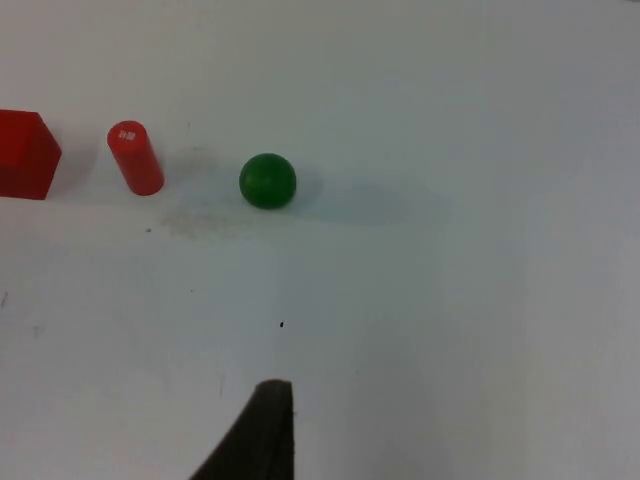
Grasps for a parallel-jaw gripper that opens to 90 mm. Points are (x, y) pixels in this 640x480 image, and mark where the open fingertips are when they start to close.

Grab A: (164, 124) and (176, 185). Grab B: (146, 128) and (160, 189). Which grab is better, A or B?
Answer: B

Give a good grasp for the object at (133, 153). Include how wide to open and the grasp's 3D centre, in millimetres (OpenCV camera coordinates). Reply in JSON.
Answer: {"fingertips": [[104, 173], [169, 151]], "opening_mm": 51, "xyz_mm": [-139, -73, 468]}

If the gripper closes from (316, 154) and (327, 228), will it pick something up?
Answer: No

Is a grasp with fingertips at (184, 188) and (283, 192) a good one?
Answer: No

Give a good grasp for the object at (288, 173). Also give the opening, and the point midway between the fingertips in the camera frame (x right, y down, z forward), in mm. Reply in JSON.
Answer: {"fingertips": [[226, 191], [311, 190]], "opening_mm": 67, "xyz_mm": [-40, -53, 482]}

